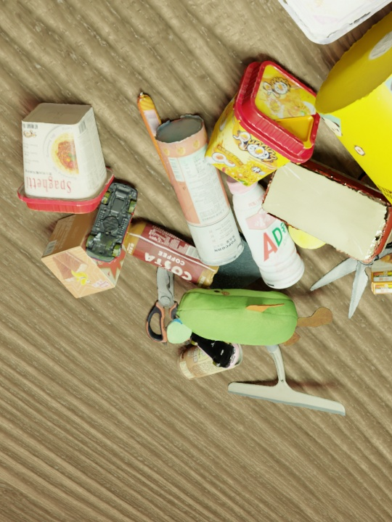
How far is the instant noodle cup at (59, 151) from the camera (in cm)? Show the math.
Opposite edges: (65, 103), (65, 213)
Actual size across the view: about 14.9 cm
Size in the image = 213 - 103 = 110 px
Focal length: about 670 px
Distance = focal length * actual size / size in the image = 670 * 14.9 / 110 = 90.8 cm
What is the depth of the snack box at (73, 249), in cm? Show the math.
Opposite edges: (60, 218), (103, 291)
Actual size across the view: about 13.2 cm
Size in the image = sqrt((103 - 60)^2 + (291 - 218)^2) = 85 px
Distance = focal length * actual size / size in the image = 670 * 13.2 / 85 = 104.0 cm
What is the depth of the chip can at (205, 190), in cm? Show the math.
Opposite edges: (175, 118), (223, 265)
Actual size across the view: about 21.7 cm
Size in the image = sqrt((223 - 175)^2 + (265 - 118)^2) = 155 px
Distance = focal length * actual size / size in the image = 670 * 21.7 / 155 = 93.8 cm
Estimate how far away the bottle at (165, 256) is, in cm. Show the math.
Opposite edges: (127, 231), (217, 272)
Actual size across the view: about 15.3 cm
Size in the image = sqrt((217 - 127)^2 + (272 - 231)^2) = 99 px
Distance = focal length * actual size / size in the image = 670 * 15.3 / 99 = 103.5 cm
